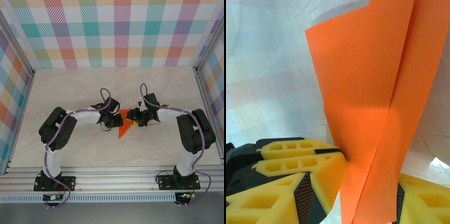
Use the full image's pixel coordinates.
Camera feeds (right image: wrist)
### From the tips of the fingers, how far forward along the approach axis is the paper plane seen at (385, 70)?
Around 32 millimetres

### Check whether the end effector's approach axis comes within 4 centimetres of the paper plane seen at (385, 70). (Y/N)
N

